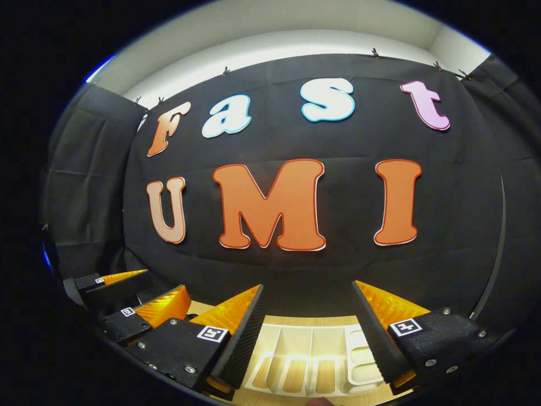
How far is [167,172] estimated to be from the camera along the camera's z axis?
2.258ft

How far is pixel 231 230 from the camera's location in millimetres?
596

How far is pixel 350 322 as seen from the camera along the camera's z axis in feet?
1.635

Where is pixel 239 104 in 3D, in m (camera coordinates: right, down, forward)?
(-0.139, -0.438, 0.611)

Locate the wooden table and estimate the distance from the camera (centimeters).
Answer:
[300,323], 56.1 centimeters

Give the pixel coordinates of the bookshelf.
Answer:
(306, 363)

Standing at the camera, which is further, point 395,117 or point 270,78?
point 270,78

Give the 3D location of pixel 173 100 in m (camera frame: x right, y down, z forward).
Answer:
(-0.566, -0.628, 0.737)

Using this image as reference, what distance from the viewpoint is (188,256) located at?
0.695m

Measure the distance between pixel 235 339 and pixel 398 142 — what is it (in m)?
0.629

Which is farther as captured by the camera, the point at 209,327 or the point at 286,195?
the point at 286,195

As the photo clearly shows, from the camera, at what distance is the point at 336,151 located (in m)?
0.496

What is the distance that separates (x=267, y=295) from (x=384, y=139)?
74.6 centimetres

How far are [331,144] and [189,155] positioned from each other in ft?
1.733

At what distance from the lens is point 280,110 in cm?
55.6

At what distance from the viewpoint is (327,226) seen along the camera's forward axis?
519mm

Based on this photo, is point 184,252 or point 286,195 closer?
point 286,195

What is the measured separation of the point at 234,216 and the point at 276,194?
6.37 inches
